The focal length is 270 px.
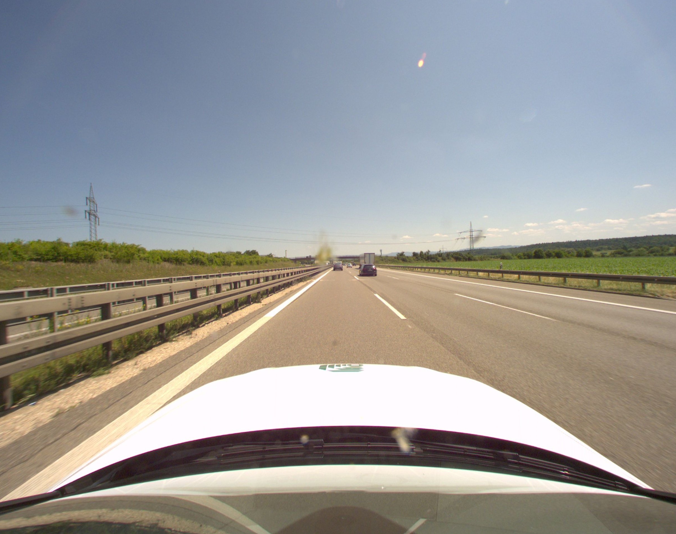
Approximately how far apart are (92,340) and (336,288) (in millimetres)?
13242

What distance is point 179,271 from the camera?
48688 mm

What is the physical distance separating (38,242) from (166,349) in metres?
45.3

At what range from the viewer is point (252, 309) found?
30.6 feet

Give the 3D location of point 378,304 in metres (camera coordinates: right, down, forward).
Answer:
(1.45, 1.32, 9.83)

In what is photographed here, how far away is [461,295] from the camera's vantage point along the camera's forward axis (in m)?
12.2

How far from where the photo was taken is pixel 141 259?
44.9m

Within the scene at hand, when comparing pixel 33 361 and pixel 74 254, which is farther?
pixel 74 254

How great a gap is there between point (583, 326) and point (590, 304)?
4.25m

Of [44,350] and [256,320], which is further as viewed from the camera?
[256,320]

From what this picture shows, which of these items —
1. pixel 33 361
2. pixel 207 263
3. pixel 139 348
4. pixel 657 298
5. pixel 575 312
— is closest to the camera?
pixel 33 361

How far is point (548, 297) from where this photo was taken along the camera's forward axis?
434 inches

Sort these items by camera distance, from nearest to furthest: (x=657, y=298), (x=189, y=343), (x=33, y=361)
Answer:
(x=33, y=361), (x=189, y=343), (x=657, y=298)

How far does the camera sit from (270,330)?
6.25m

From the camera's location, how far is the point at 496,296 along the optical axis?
11345 millimetres

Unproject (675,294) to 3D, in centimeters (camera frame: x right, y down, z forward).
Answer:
(1307, 105, 1056)

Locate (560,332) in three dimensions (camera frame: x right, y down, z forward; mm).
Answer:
(4609, 1330, 5665)

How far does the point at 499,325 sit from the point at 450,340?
1.89m

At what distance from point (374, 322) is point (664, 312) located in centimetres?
808

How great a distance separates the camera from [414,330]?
597cm

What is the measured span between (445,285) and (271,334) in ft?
44.7

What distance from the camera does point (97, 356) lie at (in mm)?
4138

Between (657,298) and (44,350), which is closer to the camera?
(44,350)
